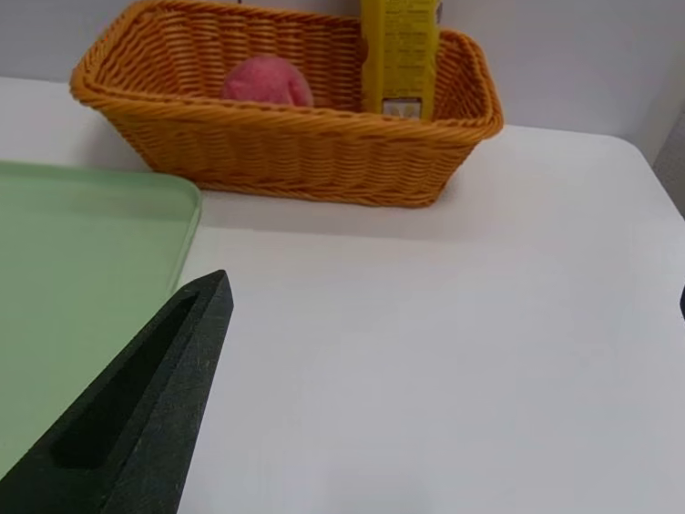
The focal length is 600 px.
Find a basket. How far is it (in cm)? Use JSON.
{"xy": [328, 152], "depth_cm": 42.4}
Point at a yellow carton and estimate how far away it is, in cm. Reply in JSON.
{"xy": [404, 86], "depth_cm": 46.6}
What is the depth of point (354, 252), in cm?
43.5
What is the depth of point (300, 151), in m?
0.421
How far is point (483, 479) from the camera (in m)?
0.309
